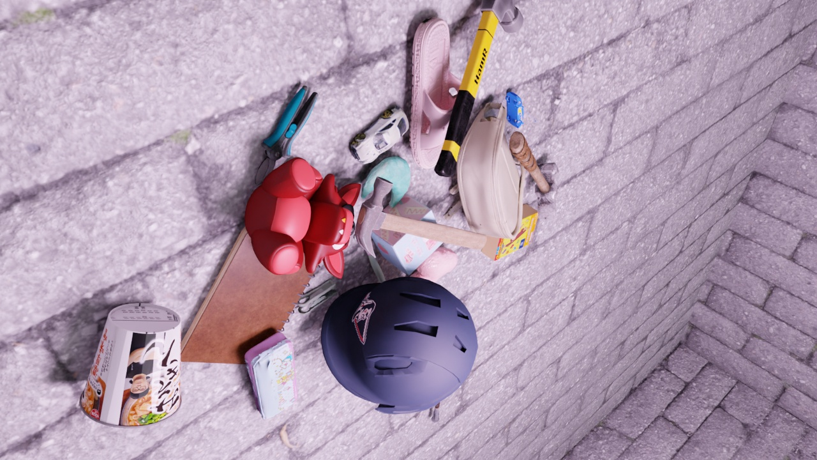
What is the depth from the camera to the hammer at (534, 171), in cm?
114.5
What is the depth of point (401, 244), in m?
0.985
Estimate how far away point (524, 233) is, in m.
1.292
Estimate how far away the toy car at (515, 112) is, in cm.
111.0
